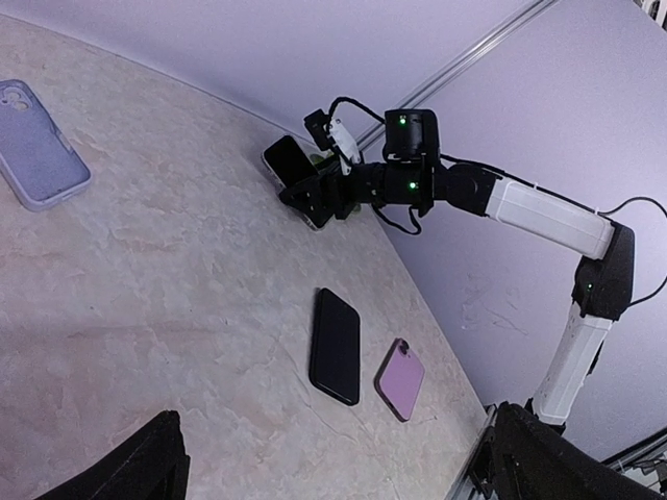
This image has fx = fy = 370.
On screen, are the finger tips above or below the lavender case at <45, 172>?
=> below
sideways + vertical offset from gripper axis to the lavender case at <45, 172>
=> left by 0.239 meters, then up by 0.042 meters
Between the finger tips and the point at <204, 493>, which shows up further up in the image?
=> the finger tips
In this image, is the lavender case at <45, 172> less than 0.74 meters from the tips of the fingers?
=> yes
